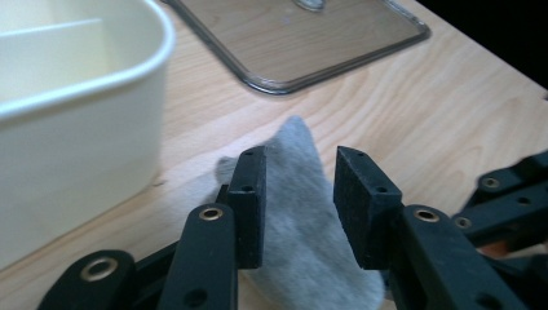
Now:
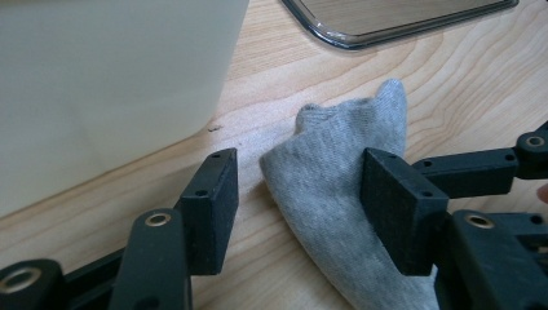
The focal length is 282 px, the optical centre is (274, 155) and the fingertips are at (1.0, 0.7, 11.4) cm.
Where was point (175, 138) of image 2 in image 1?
[121, 198]
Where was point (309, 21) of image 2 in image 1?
[243, 74]
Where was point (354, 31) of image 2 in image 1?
[286, 78]
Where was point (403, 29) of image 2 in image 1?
[330, 70]
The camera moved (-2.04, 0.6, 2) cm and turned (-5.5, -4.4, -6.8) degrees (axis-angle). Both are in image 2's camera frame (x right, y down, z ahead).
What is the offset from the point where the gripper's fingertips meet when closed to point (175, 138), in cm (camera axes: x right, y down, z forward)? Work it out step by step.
In image 1: (121, 198)
Lens distortion: small
Corrected for the turn = (121, 198) rotated by (5.5, 4.4, 6.8) degrees = (147, 153)
Shift in x = 147 − 175 = -28 px
Pixels from centre = 147 − 274 = -127 px
Depth = (focal length × move right − pixels from centre × move ahead) ÷ shift = (282 × (-2.04) − (-127) × 2) ÷ (-28) = (-575.28 − (-254)) ÷ (-28) = -321.28 ÷ (-28) = 11.5 cm
Right of the camera = (x − centre x) × depth ÷ focal length = (175 − 274) × 11.5 ÷ 282 = -4.0 cm
Down from the camera = (y − centre y) × depth ÷ focal length = (138 − 155) × 11.5 ÷ 282 = -0.7 cm
From the fingertips = (right, down, depth) − fingertips = (-4.0, -0.7, 11.5) − (1.0, 0.7, 11.4) = (-5.0, -1.4, 0.1) cm
Would the fingertips close on that exact spot? no
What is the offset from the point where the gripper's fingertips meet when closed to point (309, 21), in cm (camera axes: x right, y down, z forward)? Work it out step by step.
In image 1: (243, 74)
Lens distortion: small
Corrected for the turn = (243, 74) rotated by (5.5, 4.4, 6.8) degrees = (276, 42)
Shift in x = 276 − 309 = -33 px
Pixels from centre = 276 − 274 = 2 px
Depth = (focal length × move right − pixels from centre × move ahead) ÷ shift = (282 × (-2.04) − 2 × 2) ÷ (-33) = (-575.28 − 4) ÷ (-33) = -579.28 ÷ (-33) = 17.6 cm
Right of the camera = (x − centre x) × depth ÷ focal length = (309 − 274) × 17.6 ÷ 282 = 2.2 cm
Down from the camera = (y − centre y) × depth ÷ focal length = (21 − 155) × 17.6 ÷ 282 = -8.4 cm
From the fingertips = (right, down, depth) − fingertips = (2.2, -8.4, 17.6) − (1.0, 0.7, 11.4) = (1.2, -9.1, 6.2) cm
Would the fingertips close on that exact spot? no
